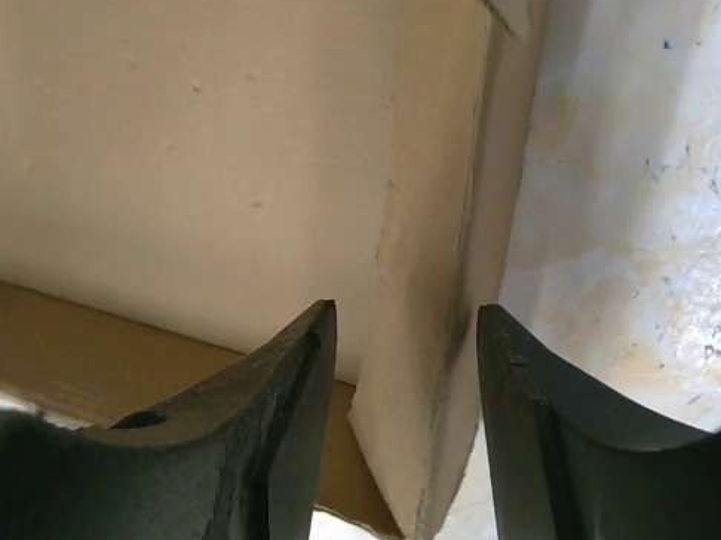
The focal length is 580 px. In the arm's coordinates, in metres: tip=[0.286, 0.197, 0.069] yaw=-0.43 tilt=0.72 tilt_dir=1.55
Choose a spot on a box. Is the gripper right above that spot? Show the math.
Box: pixel (232, 106)
Spot straight below the gripper: (408, 314)
Offset right in the image: about -0.083 m
Offset up in the image: about 0.054 m
Image right, in the arm's axes = (cos(yaw), sin(yaw)) = (cos(-0.43), sin(-0.43)) = (0.909, -0.417)
Image up, in the arm's axes = (-sin(yaw), cos(yaw)) = (0.417, 0.909)
Move = offset right * image right + offset up * image up = -0.083 * (0.909, -0.417) + 0.054 * (0.417, 0.909) = (-0.053, 0.084) m
New position = tip + move = (0.286, 0.197) + (-0.053, 0.084) = (0.233, 0.281) m
Length of the move = sqrt((-0.053)^2 + 0.084^2) = 0.099 m
Lined up (within 0.02 m)? 0.099 >= 0.02, so no
